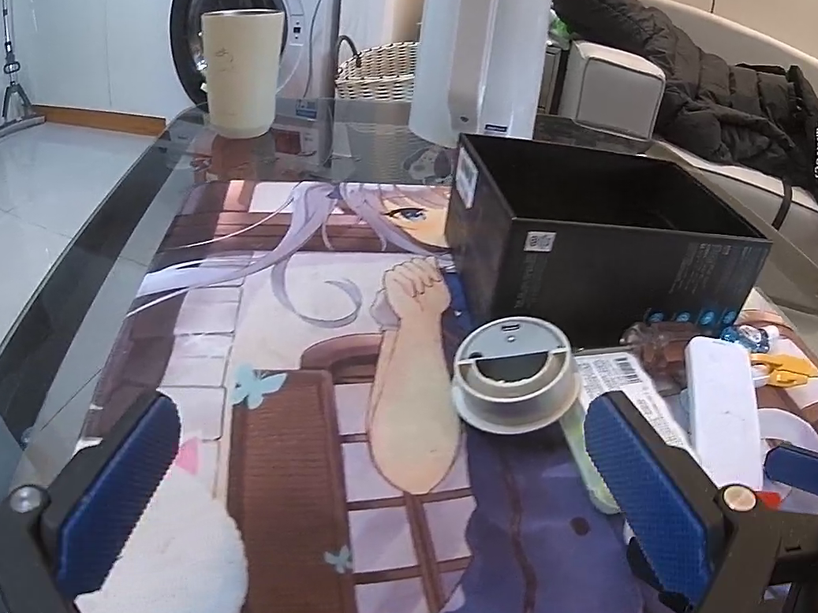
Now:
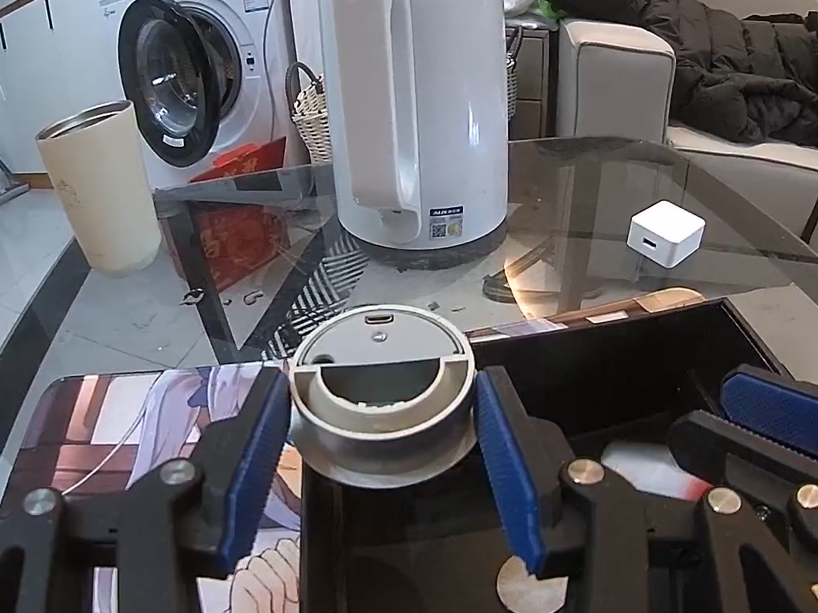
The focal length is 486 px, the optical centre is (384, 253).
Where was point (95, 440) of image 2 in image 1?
[252, 210]
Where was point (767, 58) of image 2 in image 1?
[746, 98]
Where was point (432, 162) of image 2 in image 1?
[492, 92]
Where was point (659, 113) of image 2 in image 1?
[646, 125]
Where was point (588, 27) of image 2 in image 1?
[597, 48]
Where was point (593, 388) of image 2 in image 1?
[600, 197]
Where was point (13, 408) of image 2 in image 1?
[157, 198]
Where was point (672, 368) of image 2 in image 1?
[645, 202]
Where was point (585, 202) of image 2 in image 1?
hidden
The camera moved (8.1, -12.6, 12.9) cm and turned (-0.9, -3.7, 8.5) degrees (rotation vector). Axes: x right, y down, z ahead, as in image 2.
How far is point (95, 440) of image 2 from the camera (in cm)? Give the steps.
Match in image 1: (252, 210)
Lens distortion: too large to triangulate
Depth by eye ≈ 21.7 cm
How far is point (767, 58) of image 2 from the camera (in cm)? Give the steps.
Match in image 1: (746, 98)
Lens distortion: too large to triangulate
Depth by eye ≈ 78.0 cm
